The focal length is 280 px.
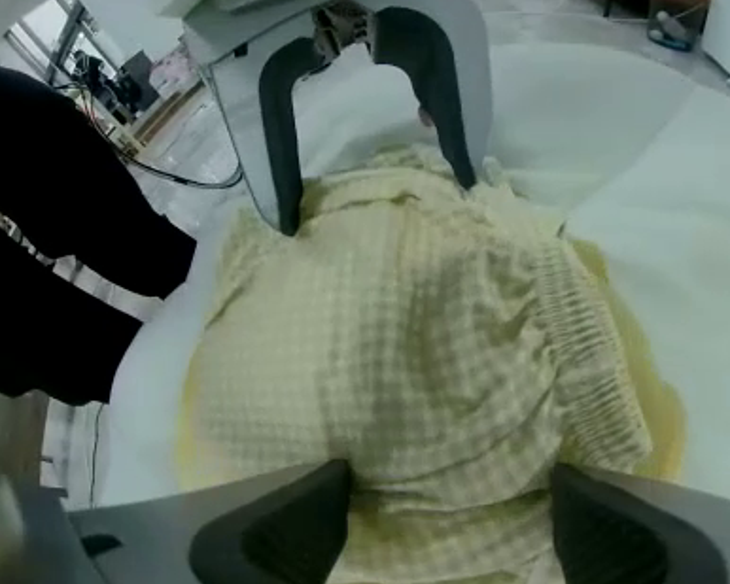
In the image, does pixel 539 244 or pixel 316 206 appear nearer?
pixel 539 244

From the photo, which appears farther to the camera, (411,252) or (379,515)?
(411,252)

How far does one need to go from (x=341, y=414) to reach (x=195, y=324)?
0.247 metres

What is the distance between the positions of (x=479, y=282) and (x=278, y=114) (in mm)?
123

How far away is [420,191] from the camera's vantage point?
0.438ft

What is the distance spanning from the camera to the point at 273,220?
0.151m

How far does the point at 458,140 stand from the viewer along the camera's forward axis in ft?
0.424

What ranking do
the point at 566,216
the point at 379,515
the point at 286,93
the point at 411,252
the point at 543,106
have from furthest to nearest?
the point at 543,106 → the point at 566,216 → the point at 286,93 → the point at 411,252 → the point at 379,515

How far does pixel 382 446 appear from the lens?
0.295 feet

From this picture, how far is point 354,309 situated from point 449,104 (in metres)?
0.105

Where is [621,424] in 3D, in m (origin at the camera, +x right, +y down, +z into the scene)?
(0.085, 0.045, 0.065)

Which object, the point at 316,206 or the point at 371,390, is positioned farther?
the point at 316,206

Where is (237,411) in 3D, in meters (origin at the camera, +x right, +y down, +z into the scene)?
(-0.055, 0.047, 0.113)

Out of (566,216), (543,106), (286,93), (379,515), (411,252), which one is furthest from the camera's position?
(543,106)

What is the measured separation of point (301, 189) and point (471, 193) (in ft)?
0.290

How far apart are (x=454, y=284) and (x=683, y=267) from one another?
0.172m

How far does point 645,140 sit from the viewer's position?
6.22 inches

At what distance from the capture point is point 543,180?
0.623 feet

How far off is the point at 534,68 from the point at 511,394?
32.2 cm

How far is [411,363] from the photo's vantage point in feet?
0.318

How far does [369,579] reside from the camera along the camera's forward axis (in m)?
0.073

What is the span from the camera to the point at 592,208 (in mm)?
164

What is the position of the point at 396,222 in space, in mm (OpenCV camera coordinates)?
(12, -29, 118)
